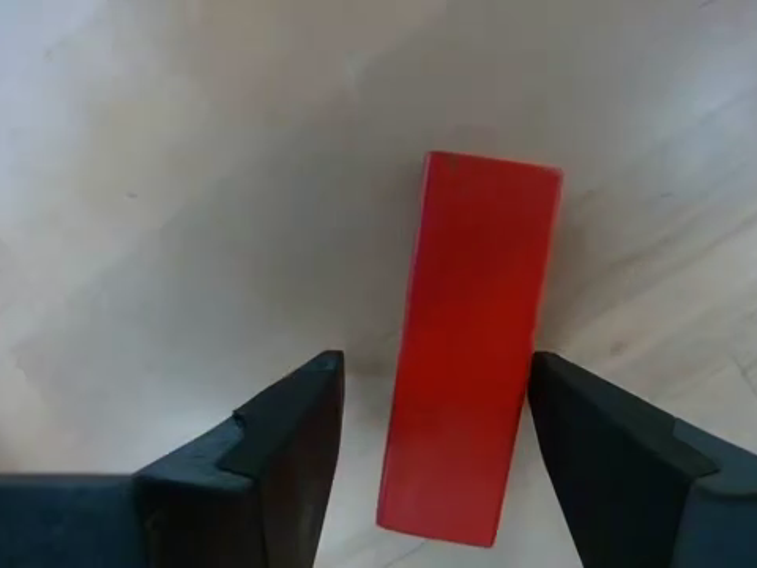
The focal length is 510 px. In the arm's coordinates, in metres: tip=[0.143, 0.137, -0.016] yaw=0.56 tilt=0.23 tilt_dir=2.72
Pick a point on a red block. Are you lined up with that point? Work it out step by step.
Red block: at (467, 341)
Spot straight below the gripper: (446, 377)
Offset right in the picture ≈ 0.005 m
Offset up in the picture ≈ 0.011 m
Picture right, in the arm's axes = (cos(yaw), sin(yaw)) = (cos(0.56), sin(0.56)) = (0.847, 0.531)
Picture up, in the arm's axes = (-sin(yaw), cos(yaw)) = (-0.531, 0.847)
Move = offset right × picture right + offset up × picture up = 0.005 × (0.847, 0.531) + 0.011 × (-0.531, 0.847) = (-0.002, 0.012) m
Target = tip + move = (0.143, 0.137) + (-0.002, 0.012) = (0.141, 0.149) m
Distance to move = √((-0.002)² + 0.012²) = 0.012 m
Lined up (within 0.02 m)? 0.012 < 0.02, so yes
